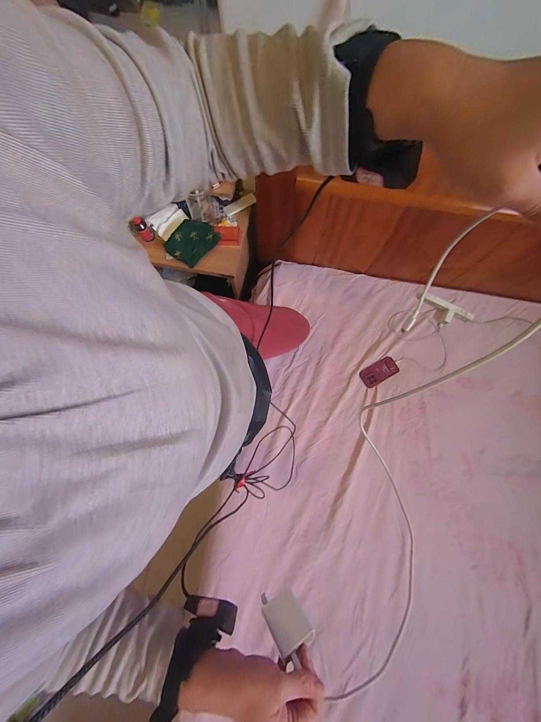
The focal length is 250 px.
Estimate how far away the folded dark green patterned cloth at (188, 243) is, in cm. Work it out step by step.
Edge pixels: (208, 223), (176, 259)
True span across the view ≈ 17.0 cm
Apparent span = √((208 − 176)² + (259 − 223)²) = 48 px
Depth = focal length × true span / apparent span = 250 × 17.0 / 48 = 88.5 cm
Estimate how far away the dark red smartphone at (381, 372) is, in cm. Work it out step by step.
Edge pixels: (362, 382), (395, 361)
True span across the view ≈ 15.5 cm
Apparent span = √((395 − 362)² + (382 − 361)²) = 39 px
Depth = focal length × true span / apparent span = 250 × 15.5 / 39 = 99.4 cm
